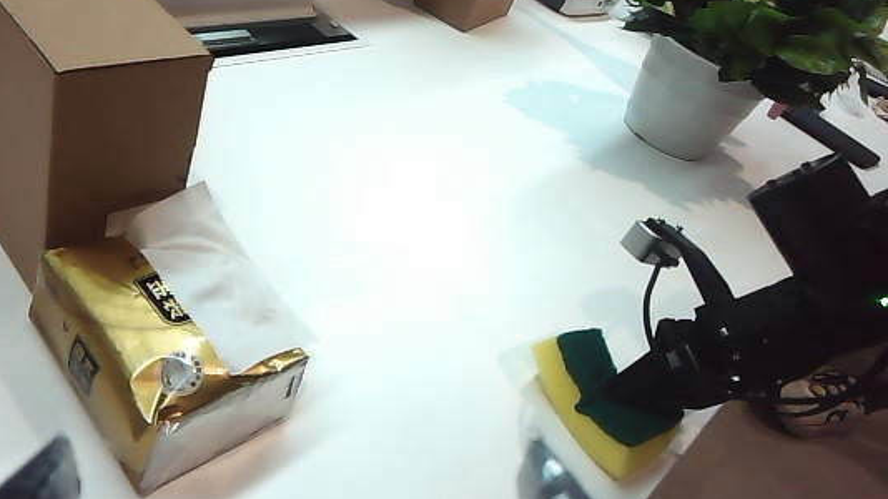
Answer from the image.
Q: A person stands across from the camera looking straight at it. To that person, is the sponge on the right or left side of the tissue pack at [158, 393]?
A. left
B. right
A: A
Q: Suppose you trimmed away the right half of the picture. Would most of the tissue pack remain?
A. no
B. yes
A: B
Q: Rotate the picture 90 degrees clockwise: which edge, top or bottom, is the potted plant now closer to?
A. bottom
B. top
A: A
